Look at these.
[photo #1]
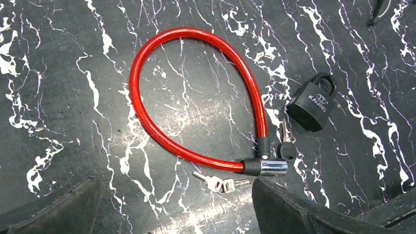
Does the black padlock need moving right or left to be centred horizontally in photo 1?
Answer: left
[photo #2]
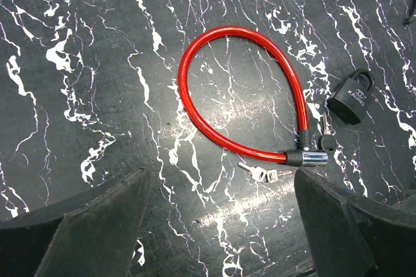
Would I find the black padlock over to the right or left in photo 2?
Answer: right
